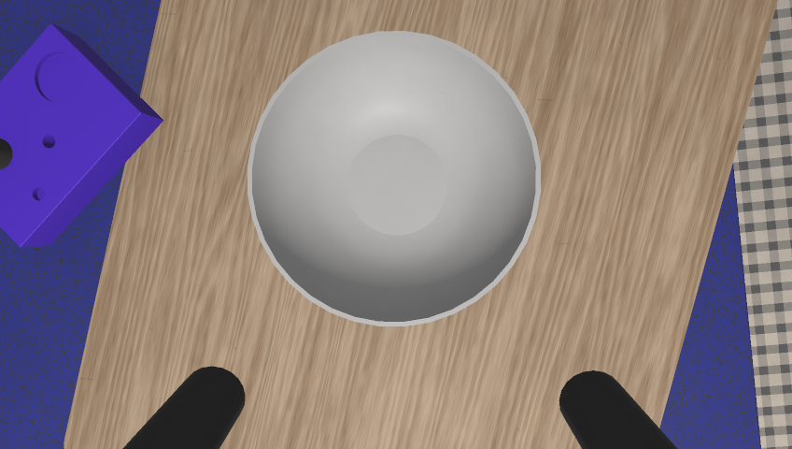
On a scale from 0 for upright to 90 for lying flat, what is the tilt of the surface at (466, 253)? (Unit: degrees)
46
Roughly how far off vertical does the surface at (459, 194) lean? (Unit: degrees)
80
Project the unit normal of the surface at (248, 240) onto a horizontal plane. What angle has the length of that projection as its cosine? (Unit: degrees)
90
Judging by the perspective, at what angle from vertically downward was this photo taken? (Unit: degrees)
4
